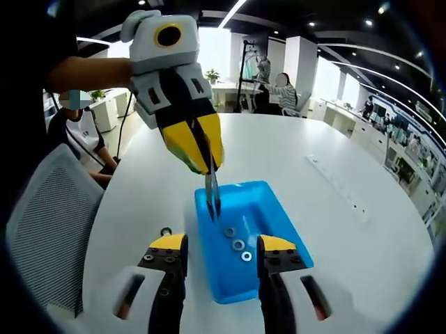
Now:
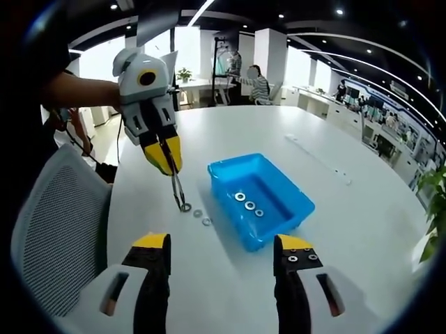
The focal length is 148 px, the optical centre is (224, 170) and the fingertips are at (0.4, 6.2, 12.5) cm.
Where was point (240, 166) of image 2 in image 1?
[238, 195]
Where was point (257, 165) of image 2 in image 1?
[260, 195]
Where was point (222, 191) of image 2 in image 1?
[207, 226]
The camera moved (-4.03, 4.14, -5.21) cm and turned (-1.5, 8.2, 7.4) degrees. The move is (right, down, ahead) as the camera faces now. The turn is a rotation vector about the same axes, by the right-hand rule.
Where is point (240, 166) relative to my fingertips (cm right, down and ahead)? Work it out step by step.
In image 1: (238, 195)
Lens distortion: small
Without the rotation = (238, 195) rotated by (1.5, -8.2, -7.4) degrees = (220, 190)
Disparity in y = 190 - 166 = 24 px
Pixels from centre = 190 - 170 = 20 px
Depth = (focal length * move down - pixels from centre * move ahead) / disparity = (148 * 4.14 - 20 * (-5.21)) / 24 = (612.72 - (-104.2)) / 24 = 716.92 / 24 = 29.9 cm
Right of the camera ≈ 3.4 cm
Down from the camera ≈ -0.7 cm
Offset = (right, down, depth) - fingertips = (3.4, -0.7, 29.9) - (0.4, 6.2, 12.5) = (3.0, -6.9, 17.4) cm
Would the fingertips close on that exact spot? no
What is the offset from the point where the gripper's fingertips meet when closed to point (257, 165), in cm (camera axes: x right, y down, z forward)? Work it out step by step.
In image 1: (260, 195)
Lens distortion: small
Without the rotation = (260, 195) rotated by (1.5, -8.2, -7.4) degrees = (241, 187)
Disparity in y = 187 - 165 = 22 px
Pixels from centre = 187 - 170 = 17 px
Depth = (focal length * move down - pixels from centre * move ahead) / disparity = (148 * 4.14 - 17 * (-5.21)) / 22 = (612.72 - (-88.57)) / 22 = 701.29 / 22 = 31.9 cm
Right of the camera ≈ 7.4 cm
Down from the camera ≈ -1.0 cm
Offset = (right, down, depth) - fingertips = (7.4, -1.0, 31.9) - (0.4, 6.2, 12.5) = (7.0, -7.2, 19.4) cm
Would the fingertips close on that exact spot? no
